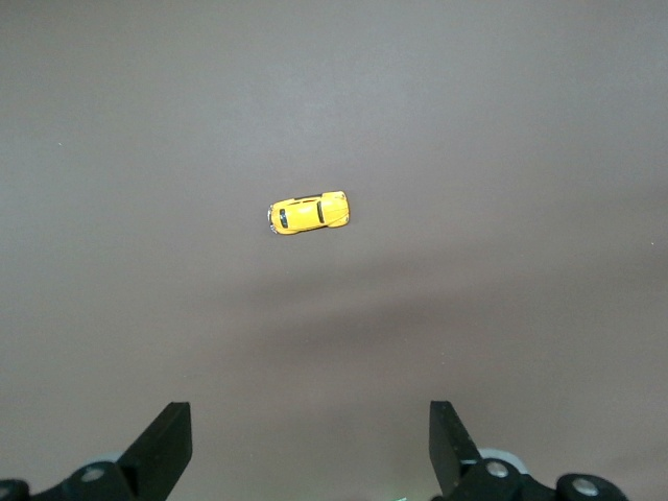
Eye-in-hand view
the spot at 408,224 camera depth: 22.4 inches
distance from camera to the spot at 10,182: 21.7 inches
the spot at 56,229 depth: 22.3 inches
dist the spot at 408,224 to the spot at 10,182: 21.8 inches
